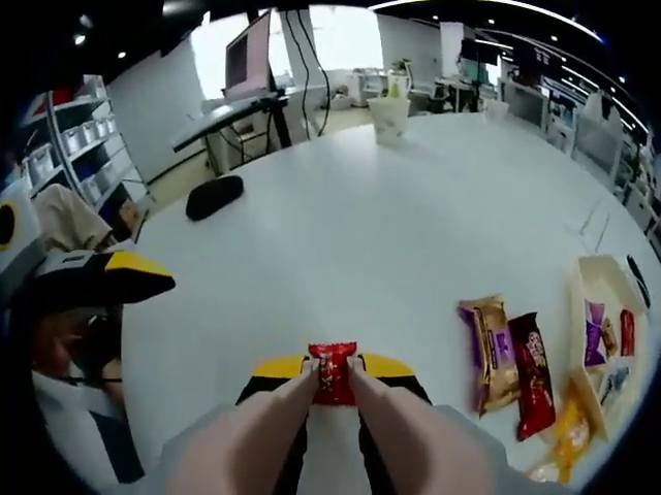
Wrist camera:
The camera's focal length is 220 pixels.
nearer the camera? the small red snack near (333, 371) or the mouse near (215, 196)
A) the small red snack
B) the mouse
A
nearer the camera? the tan packet near (489, 351) or the table near (341, 206)
A) the table
B) the tan packet
B
nearer the camera? the spot at (369, 101) or the spot at (179, 182)
A) the spot at (179, 182)
B) the spot at (369, 101)
B
nearer the camera? the spot at (334, 229) or the spot at (383, 281)
A) the spot at (383, 281)
B) the spot at (334, 229)
A
